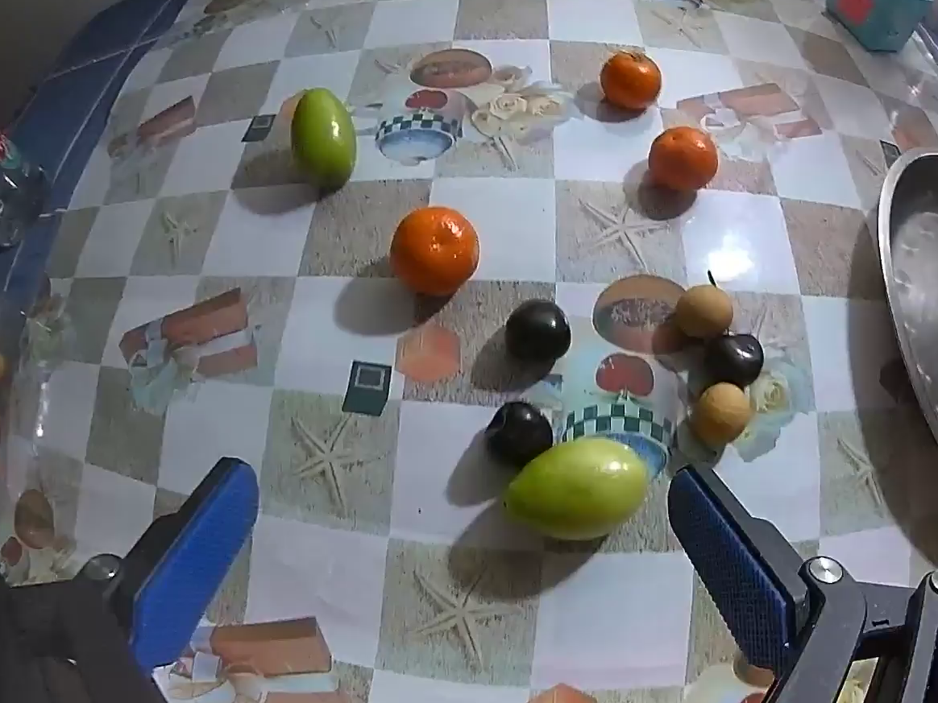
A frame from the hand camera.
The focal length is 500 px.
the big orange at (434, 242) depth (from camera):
212 mm
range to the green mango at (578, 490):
166 mm
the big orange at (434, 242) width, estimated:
40 mm
